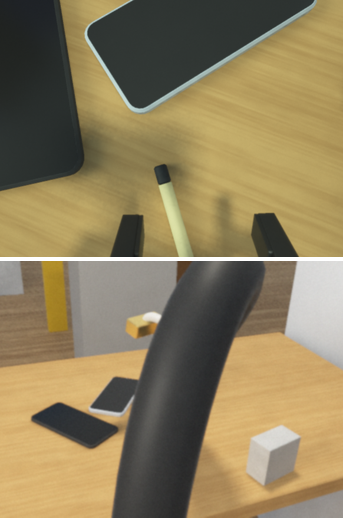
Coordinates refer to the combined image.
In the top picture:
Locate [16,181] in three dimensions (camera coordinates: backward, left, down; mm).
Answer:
(-159, 87, 30)

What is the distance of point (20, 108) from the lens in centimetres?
16.5

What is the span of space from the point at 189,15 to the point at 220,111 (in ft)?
0.208

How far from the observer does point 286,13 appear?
0.570 feet

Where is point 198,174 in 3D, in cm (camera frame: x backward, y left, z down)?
(-16.7, -1.6, 2.7)

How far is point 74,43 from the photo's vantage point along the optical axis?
18.0cm

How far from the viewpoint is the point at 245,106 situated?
0.568 feet

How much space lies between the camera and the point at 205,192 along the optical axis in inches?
6.51

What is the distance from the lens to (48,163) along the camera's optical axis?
0.160 meters

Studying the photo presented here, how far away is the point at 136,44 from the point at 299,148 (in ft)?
0.385

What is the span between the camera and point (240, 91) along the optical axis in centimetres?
17.5

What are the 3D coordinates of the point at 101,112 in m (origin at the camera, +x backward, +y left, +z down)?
(-0.173, 0.043, -0.010)

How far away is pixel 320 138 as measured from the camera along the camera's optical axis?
0.557 feet

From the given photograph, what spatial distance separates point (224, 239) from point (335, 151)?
85mm

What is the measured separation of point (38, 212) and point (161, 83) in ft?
0.341

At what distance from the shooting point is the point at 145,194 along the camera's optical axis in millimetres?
165
